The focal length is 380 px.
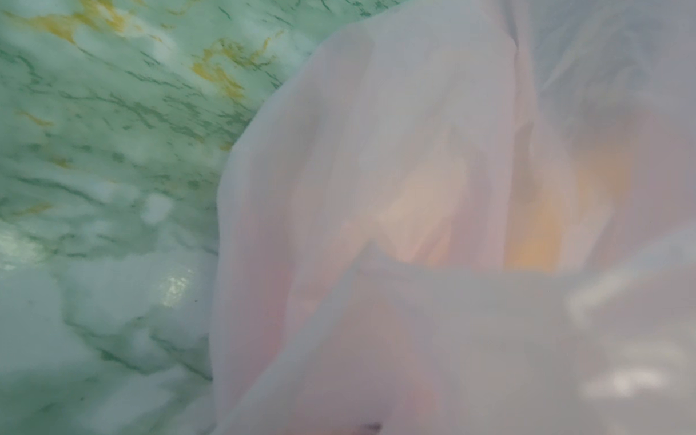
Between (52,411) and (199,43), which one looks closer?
(52,411)

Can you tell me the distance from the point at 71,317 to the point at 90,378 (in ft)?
0.05

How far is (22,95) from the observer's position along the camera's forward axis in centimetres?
10.9

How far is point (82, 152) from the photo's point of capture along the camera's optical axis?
11.4 centimetres

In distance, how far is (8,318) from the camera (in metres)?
0.10

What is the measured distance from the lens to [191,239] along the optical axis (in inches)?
4.89

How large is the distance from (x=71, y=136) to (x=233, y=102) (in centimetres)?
4.5

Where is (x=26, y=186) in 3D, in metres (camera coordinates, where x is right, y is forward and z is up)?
(-0.082, 0.108, 0.008)

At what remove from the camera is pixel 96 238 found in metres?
0.11

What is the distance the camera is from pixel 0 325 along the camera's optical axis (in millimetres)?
104

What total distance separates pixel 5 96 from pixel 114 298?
5.6cm

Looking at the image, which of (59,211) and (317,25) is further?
(317,25)

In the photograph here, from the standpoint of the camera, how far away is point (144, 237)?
119 mm

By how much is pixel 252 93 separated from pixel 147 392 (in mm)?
91

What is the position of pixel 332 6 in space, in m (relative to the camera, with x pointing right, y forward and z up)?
(-0.005, 0.152, 0.080)

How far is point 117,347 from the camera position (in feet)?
0.38

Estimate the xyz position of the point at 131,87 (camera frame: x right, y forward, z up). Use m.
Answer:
(-0.064, 0.120, 0.037)

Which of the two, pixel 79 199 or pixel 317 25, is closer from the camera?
pixel 79 199

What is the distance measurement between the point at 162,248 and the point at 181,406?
0.142 feet

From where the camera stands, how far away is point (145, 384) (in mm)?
116
